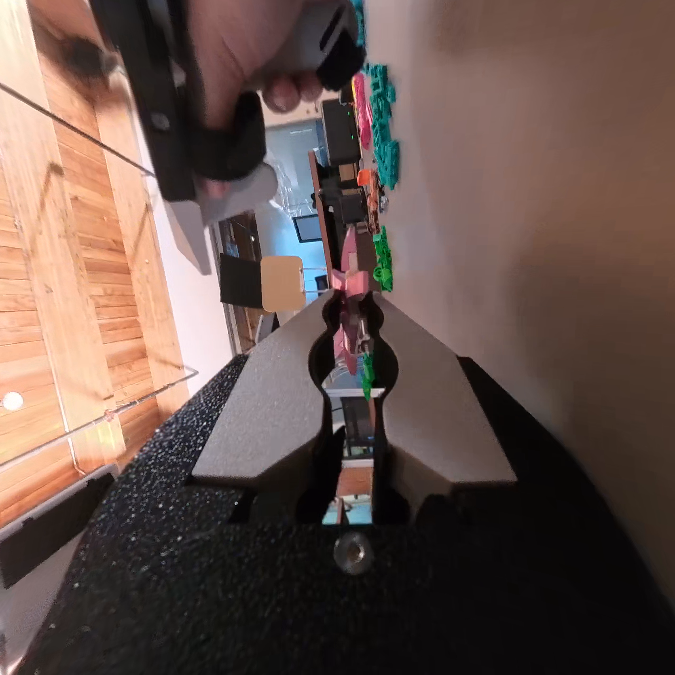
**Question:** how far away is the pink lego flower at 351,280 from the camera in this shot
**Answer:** 12.1 centimetres

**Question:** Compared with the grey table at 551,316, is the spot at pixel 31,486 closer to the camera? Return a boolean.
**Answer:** false

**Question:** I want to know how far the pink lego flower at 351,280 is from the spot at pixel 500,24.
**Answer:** 7.8 centimetres

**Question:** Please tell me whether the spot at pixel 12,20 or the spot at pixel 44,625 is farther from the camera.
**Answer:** the spot at pixel 12,20

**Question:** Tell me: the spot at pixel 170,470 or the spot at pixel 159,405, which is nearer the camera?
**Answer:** the spot at pixel 170,470

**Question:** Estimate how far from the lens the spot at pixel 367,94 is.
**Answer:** 34.7 centimetres

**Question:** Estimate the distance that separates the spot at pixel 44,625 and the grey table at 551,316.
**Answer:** 10.0 centimetres

